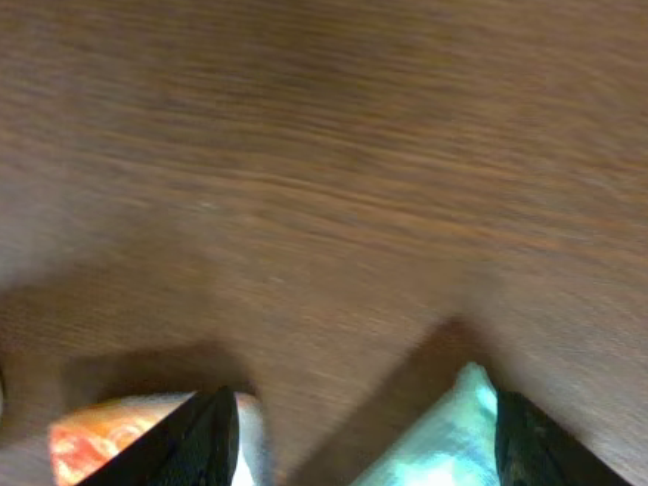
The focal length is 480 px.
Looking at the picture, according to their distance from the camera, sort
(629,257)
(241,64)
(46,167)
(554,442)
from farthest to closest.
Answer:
(46,167) > (241,64) > (629,257) > (554,442)

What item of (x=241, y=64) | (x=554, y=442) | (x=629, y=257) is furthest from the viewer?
(x=241, y=64)

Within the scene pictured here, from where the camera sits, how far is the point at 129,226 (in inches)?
7.70

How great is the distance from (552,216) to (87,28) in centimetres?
19.1

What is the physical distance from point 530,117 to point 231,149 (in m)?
0.11

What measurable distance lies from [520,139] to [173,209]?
0.13 meters

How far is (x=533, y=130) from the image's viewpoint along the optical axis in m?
0.16

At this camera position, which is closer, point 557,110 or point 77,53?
point 557,110

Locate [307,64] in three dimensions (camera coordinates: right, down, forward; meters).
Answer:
(-0.006, -0.065, 0.175)

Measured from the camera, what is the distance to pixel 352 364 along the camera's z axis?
0.590 ft

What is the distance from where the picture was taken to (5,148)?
8.08 inches

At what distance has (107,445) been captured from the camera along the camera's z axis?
17.5 centimetres

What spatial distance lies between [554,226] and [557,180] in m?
0.02

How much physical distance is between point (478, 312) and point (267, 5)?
0.14 m

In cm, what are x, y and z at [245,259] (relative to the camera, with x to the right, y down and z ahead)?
(-3.0, 0.6, 18.6)

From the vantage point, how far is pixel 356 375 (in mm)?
180

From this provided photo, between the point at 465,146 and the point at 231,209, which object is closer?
the point at 465,146

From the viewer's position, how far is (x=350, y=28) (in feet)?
0.56

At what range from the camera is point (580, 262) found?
160 millimetres

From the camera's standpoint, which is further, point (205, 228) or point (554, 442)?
point (205, 228)

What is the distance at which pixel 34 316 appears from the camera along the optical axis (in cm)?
20.8

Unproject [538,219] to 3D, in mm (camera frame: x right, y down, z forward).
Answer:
(75, -8, 162)

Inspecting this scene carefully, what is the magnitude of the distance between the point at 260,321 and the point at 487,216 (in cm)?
9.3
